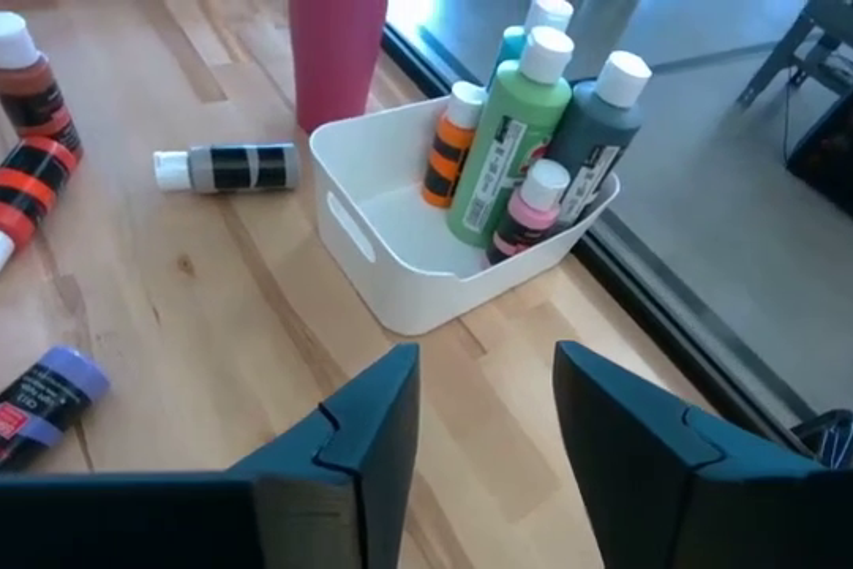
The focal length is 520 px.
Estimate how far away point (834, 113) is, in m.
2.098
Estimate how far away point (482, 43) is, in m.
2.404
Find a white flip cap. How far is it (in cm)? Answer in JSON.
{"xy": [7, 49], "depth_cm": 30.0}
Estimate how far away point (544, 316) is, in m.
0.389
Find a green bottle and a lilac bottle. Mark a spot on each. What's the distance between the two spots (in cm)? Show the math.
Green bottle: at (531, 92), depth ≈ 31.0 cm
Lilac bottle: at (18, 425), depth ≈ 23.5 cm
Offset across the image ≈ 30.8 cm
Depth offset = 31.0 - 23.5 = 7.5 cm
Total distance = sqrt(offset across the image^2 + depth offset^2) = sqrt(30.8^2 + 7.5^2) = 31.7 cm
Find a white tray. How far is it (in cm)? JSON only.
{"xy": [422, 278], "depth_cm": 28.7}
